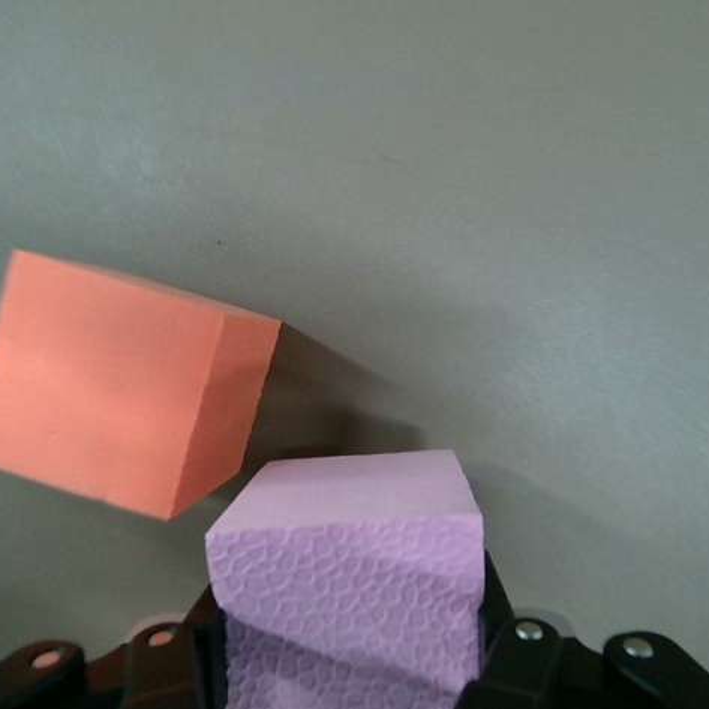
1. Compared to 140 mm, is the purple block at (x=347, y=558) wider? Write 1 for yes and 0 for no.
0
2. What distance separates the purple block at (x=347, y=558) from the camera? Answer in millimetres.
132 mm.
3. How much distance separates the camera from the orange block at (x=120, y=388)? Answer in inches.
6.0 in.
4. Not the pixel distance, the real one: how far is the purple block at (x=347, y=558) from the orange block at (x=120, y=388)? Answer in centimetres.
7.5 cm.
